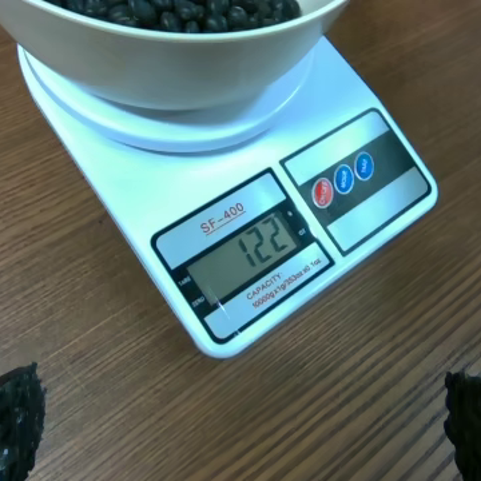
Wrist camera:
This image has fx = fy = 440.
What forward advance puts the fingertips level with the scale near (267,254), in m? 0.106 metres
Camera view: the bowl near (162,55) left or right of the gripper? left
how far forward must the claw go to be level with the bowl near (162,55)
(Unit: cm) 7.0 centimetres
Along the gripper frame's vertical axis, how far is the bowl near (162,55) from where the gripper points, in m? 0.065 metres up
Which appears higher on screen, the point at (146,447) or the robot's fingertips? the robot's fingertips
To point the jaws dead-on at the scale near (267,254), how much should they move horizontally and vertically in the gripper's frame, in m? 0.006 metres to the right, then 0.021 metres down
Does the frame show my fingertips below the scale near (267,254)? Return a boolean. true
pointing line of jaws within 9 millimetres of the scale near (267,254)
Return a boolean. false
